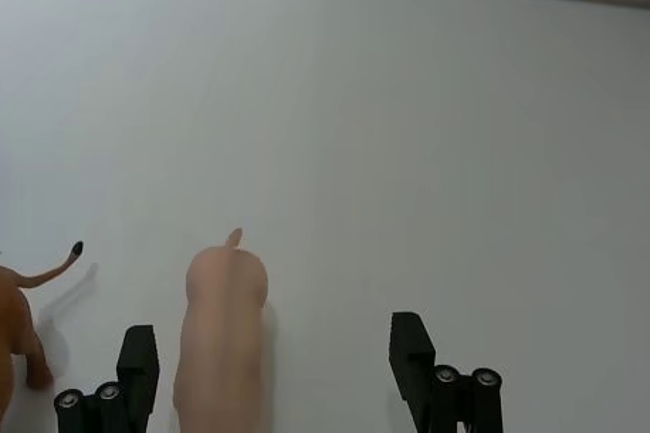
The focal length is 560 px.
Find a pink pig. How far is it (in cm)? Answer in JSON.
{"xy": [220, 365], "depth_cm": 18.2}
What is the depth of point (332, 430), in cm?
21.2
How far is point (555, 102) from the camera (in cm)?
35.6
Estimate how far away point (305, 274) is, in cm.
25.5
